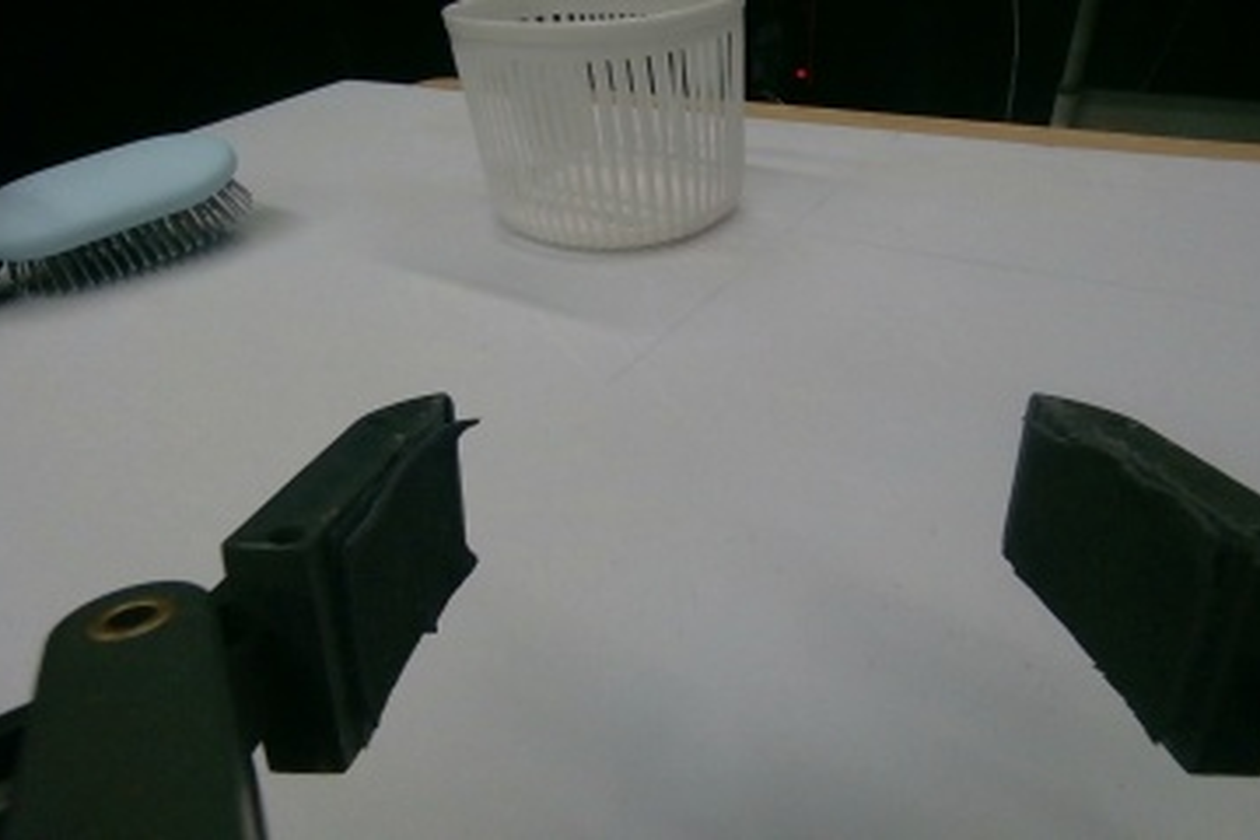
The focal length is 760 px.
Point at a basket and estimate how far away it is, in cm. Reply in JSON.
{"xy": [603, 117], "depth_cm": 29.5}
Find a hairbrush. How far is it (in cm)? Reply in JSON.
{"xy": [99, 208], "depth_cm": 35.2}
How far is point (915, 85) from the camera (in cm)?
156.2
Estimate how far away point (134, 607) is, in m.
0.063
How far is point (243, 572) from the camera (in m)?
0.064
